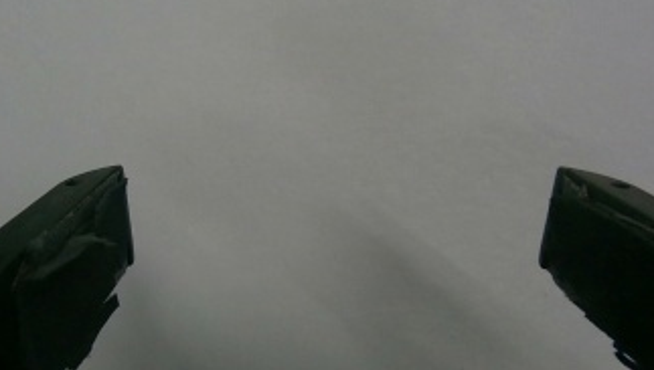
Input: Depth of the point at [211, 229] from the viewer?
A. 14.8 centimeters
B. 3.7 centimeters
C. 7.4 centimeters
D. 1.9 centimeters
Output: A
Input: Does the point at [276, 294] lie farther from the camera than the point at [634, 273]?
A. Yes
B. No
Output: A
Input: What distance separates the point at [450, 120] from the camera?
A. 15.9 centimeters
B. 76.1 centimeters
C. 34.8 centimeters
Output: A
Input: Please report the distance between the lens and the point at [9, 49].
A. 31.2 centimeters
B. 16.6 centimeters
C. 8.8 centimeters
D. 58.7 centimeters
Output: B
Input: Depth of the point at [434, 259] from the viewer?
A. 3.1 centimeters
B. 14.7 centimeters
C. 6.7 centimeters
Output: B
Input: Along the viewing direction, how far away is the point at [460, 49]?
A. 67.0 centimeters
B. 33.4 centimeters
C. 16.7 centimeters
D. 134.5 centimeters
Output: C
Input: How far does the point at [276, 294] sit from the point at [450, 120]?
A. 13.1 centimeters
B. 8.5 centimeters
Output: B
